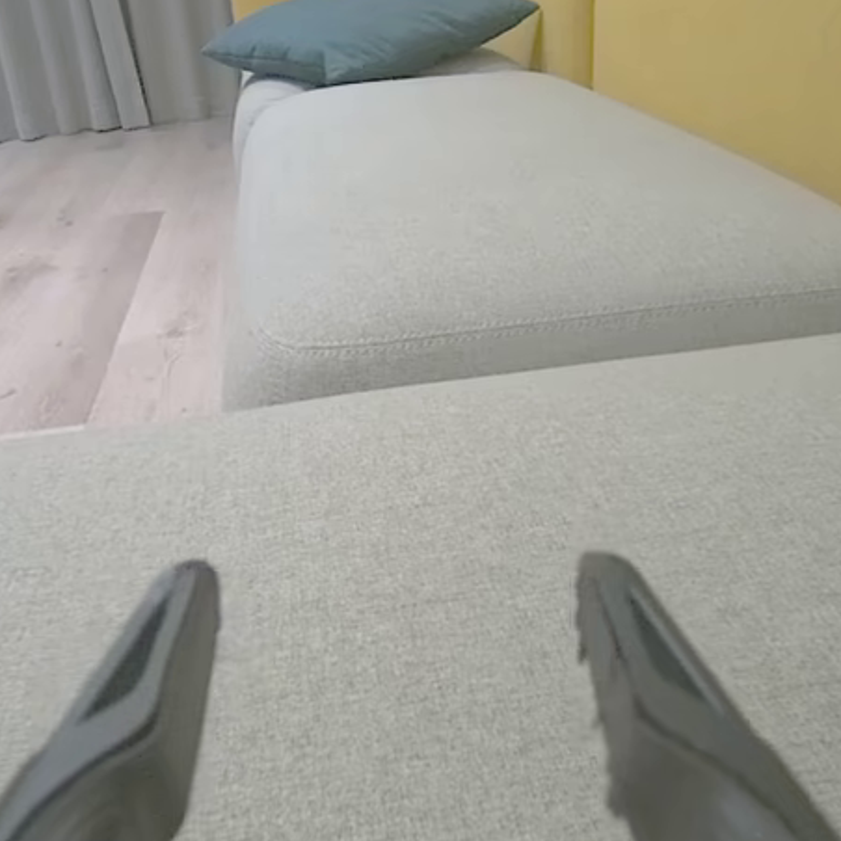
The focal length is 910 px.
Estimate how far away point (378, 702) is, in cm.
27.9
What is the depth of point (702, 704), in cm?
8.1
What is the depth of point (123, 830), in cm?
7.6
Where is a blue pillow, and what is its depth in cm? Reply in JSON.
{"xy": [380, 26], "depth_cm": 158.8}
